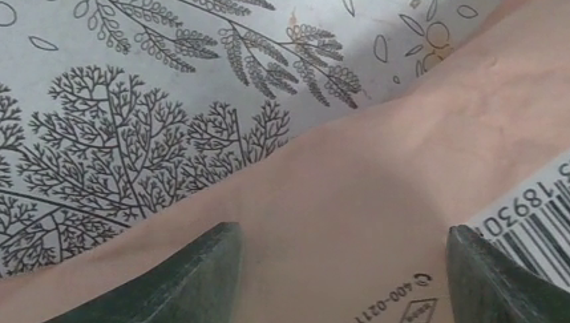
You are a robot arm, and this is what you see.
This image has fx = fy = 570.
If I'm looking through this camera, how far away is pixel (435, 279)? 14.0 cm
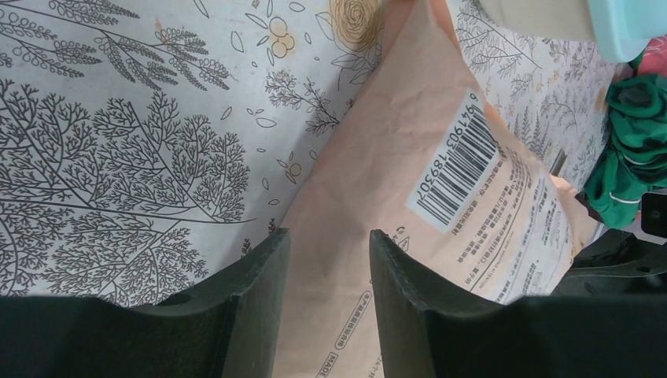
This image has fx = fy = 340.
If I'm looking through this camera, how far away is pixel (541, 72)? 35.1 cm
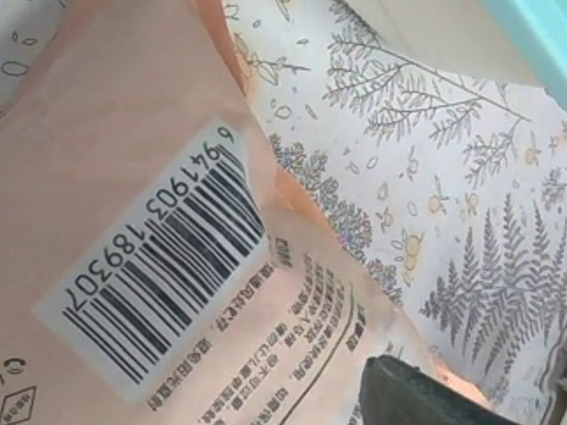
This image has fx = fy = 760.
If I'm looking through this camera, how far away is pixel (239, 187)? 20.1 cm
